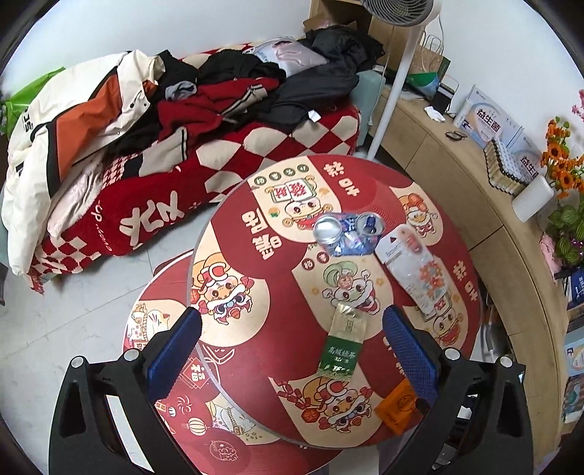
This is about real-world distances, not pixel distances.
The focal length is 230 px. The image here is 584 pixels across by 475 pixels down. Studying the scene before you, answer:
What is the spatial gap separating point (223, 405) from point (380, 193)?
1.674 feet

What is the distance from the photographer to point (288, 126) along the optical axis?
2.257 feet

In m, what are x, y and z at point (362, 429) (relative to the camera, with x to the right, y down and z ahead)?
(0.113, 0.292, 0.246)

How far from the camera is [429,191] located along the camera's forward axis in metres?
0.776

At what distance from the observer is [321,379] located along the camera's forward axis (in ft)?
0.934

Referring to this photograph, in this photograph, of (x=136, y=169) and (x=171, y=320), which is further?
(x=136, y=169)

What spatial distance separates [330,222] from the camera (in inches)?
14.81

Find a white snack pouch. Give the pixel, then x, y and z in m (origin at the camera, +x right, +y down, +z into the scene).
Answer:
(416,267), at (0.236, 0.046, 0.372)

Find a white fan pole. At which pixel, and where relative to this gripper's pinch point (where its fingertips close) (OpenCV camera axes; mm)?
[397,85], offset (403, -625, 489)

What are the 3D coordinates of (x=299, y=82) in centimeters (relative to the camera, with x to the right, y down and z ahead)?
(3.1, -56.5, 64.3)

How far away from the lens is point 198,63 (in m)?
0.725

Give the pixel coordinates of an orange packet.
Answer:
(396, 406)

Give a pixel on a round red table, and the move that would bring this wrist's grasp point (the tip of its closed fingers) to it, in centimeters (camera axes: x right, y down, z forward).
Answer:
(256, 256), offset (-5.6, -1.3, 23.5)

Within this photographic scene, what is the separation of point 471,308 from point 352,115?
0.813m

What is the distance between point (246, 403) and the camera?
0.260 metres

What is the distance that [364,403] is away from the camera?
26.8 centimetres

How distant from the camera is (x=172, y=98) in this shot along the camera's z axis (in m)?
0.545

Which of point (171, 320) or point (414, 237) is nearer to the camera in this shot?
point (171, 320)

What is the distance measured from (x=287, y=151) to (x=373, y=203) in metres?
0.461

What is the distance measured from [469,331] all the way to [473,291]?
0.093m

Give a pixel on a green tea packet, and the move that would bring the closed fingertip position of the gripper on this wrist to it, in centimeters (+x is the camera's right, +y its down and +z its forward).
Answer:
(343, 344), offset (7.9, 11.5, 17.3)

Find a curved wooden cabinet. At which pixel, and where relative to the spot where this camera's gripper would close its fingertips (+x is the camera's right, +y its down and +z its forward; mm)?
[456, 175], offset (600, -276, 490)

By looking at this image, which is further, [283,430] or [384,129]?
[384,129]
